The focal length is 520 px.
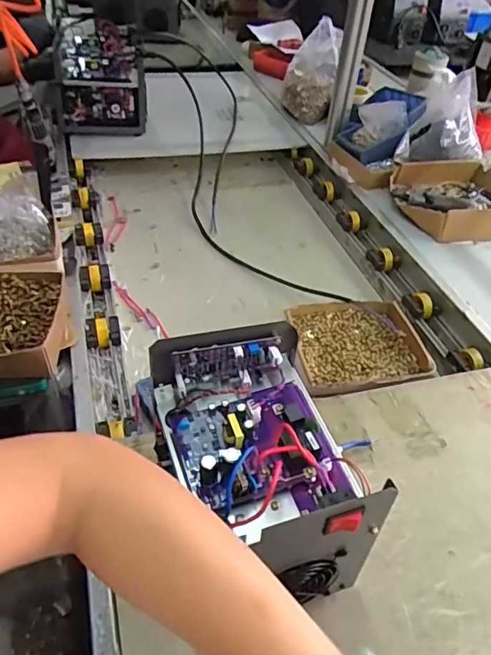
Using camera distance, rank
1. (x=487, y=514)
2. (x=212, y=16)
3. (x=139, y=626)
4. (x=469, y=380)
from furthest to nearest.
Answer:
1. (x=212, y=16)
2. (x=469, y=380)
3. (x=487, y=514)
4. (x=139, y=626)

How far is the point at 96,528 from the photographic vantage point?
282mm

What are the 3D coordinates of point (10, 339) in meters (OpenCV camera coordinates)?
(-0.320, 0.017, 0.718)

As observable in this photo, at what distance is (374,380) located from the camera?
31.22 inches

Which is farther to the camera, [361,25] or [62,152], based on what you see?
[62,152]

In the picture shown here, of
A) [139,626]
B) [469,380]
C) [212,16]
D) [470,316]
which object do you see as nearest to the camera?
[139,626]

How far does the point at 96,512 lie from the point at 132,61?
1.432m

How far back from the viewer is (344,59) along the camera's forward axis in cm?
118.7

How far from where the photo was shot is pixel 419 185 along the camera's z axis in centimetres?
116.6

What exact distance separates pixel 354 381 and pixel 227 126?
91.7 cm

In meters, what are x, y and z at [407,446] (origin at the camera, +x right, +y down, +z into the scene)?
(0.208, 0.153, 0.674)

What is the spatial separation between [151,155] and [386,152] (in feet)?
2.064

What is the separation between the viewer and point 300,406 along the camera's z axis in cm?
51.5

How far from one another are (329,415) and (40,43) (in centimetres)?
123.2

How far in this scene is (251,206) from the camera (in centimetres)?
131.5

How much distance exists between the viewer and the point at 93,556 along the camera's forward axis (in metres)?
0.286

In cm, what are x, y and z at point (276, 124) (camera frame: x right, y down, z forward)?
(8.7, -56.6, 145.8)

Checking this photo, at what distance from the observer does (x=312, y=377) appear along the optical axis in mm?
813

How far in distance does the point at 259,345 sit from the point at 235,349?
0.028 meters

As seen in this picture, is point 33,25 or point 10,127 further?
point 10,127

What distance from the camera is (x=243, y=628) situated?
0.844ft

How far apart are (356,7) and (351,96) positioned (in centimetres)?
20.0
